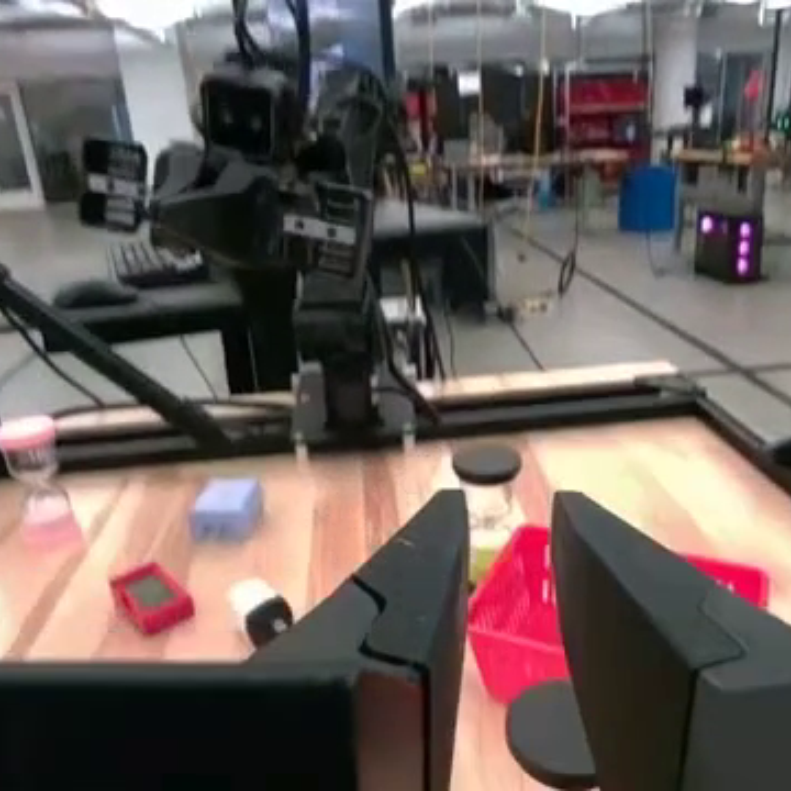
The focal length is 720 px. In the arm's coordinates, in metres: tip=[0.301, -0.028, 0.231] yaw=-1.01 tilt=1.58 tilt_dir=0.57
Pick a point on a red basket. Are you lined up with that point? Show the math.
Red basket: pixel (517, 669)
Where the gripper would land if lowered straight down: below the picture
Offset right in the picture ≈ 0.021 m
Offset up in the picture ≈ 0.217 m
Picture right, in the arm's axes = (cos(yaw), sin(yaw)) = (cos(-1.01), sin(-1.01)) = (0.532, -0.847)
Picture up, in the arm's axes = (-sin(yaw), cos(yaw)) = (0.847, 0.532)
Move = offset right * picture right + offset up * picture up = 0.021 * (0.532, -0.847) + 0.217 * (0.847, 0.532) = (0.195, 0.098) m
Target = tip + move = (0.301, -0.028) + (0.195, 0.098) = (0.496, 0.070) m
Distance to move = sqrt(0.195^2 + 0.098^2) = 0.218 m
Lined up (within 0.02 m)? 0.218 >= 0.02, so no
